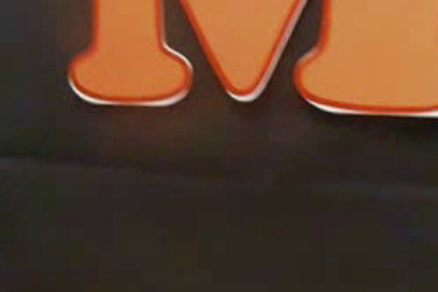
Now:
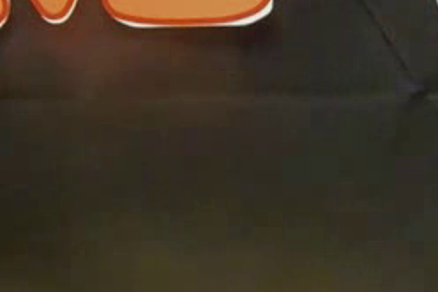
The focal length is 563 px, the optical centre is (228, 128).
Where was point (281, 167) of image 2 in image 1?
out of view
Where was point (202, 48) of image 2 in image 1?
[393, 135]
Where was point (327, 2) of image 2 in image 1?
out of view
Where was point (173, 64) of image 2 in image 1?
[365, 150]
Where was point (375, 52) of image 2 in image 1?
out of view
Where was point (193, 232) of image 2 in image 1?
out of view
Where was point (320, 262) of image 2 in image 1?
out of view
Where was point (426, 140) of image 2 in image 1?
out of view
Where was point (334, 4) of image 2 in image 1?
out of view
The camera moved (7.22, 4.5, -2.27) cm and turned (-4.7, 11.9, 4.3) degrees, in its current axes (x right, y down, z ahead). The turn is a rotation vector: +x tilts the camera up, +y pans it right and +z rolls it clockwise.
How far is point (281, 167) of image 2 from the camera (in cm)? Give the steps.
Match in image 1: out of view, so can't triangulate
Depth ≈ 58.8 cm
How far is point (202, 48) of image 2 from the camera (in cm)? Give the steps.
Match in image 1: (393, 135)
Lens distortion: too large to triangulate
Depth ≈ 54.2 cm
